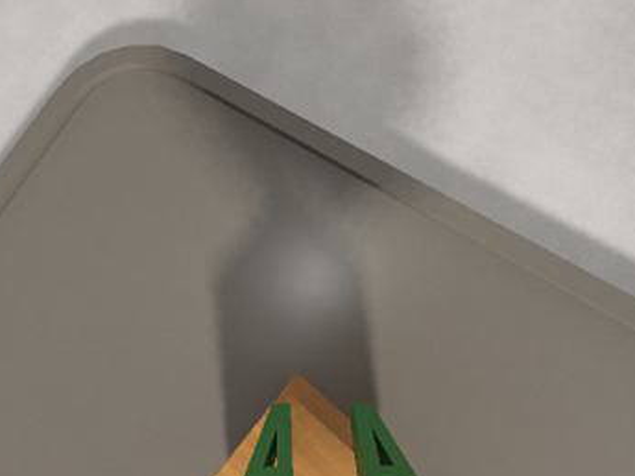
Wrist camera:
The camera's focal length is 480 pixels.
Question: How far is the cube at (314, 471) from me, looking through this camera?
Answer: 4.8 inches

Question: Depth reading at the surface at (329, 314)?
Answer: 6.3 inches

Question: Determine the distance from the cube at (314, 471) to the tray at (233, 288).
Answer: 2.5 inches

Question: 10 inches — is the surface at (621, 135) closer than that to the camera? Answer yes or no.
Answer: yes

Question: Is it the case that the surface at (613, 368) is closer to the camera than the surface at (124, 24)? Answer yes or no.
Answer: yes

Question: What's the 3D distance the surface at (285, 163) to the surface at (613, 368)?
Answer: 4.7 inches

